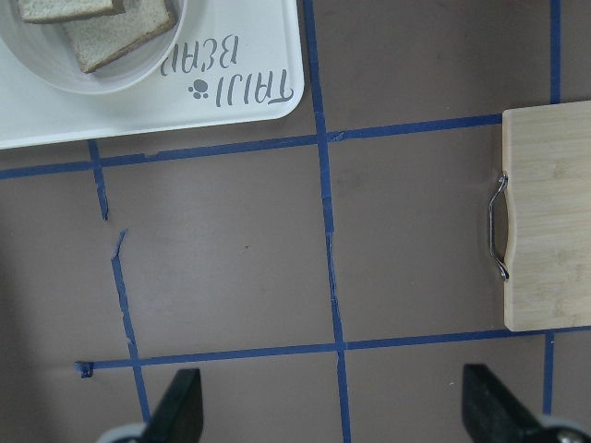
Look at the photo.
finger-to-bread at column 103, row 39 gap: 15.8 in
